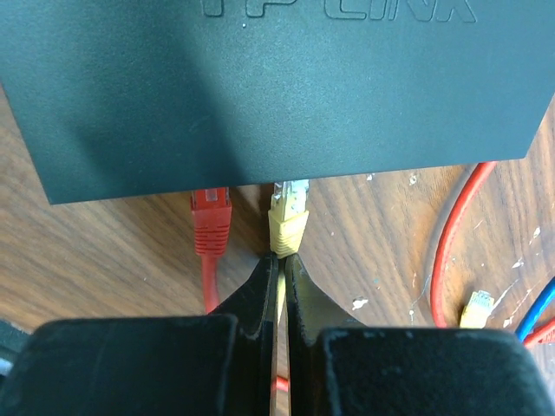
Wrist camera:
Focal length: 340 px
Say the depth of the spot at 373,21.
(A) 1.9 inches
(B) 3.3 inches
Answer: B
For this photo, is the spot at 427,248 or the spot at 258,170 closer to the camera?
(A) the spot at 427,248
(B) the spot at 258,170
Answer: B
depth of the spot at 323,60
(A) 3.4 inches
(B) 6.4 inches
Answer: A
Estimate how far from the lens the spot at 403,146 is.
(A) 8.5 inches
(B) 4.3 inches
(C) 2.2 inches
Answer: B
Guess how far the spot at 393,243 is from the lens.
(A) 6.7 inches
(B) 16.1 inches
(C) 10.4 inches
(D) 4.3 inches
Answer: A
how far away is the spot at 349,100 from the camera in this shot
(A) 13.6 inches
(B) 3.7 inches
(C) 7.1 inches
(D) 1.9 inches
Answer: B
